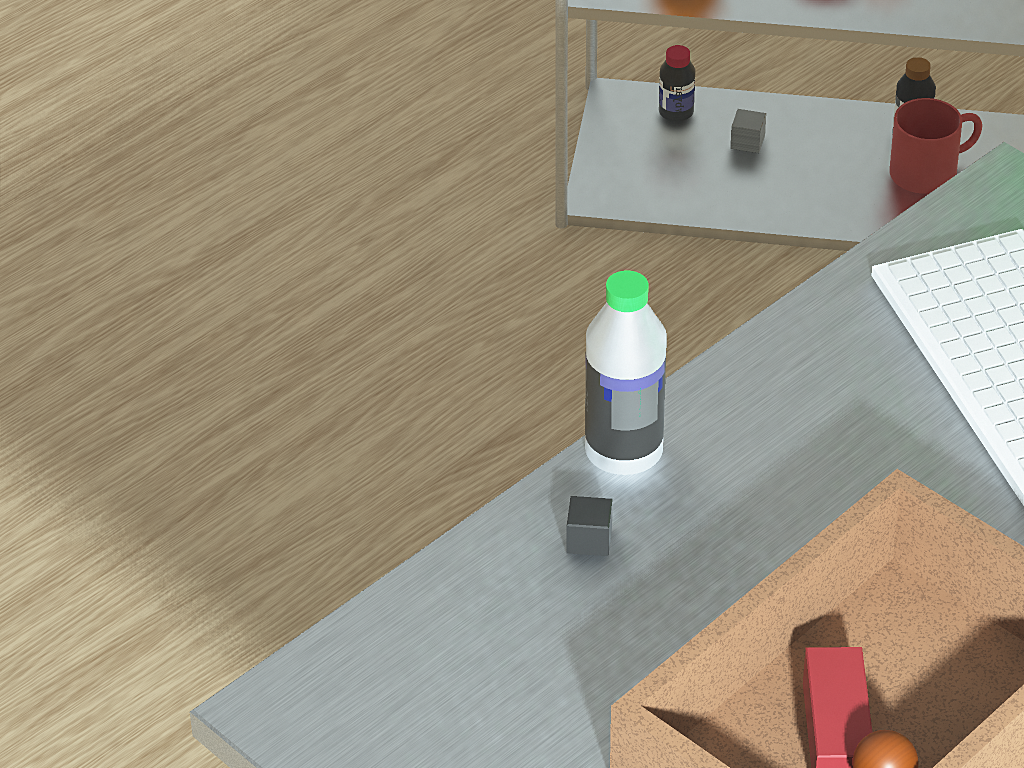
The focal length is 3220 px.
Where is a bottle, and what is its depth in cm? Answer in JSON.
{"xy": [625, 379], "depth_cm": 230.9}
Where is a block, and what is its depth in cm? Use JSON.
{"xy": [589, 526], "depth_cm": 229.6}
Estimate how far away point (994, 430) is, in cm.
238.6
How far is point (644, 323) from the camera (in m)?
2.294
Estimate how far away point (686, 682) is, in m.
2.152
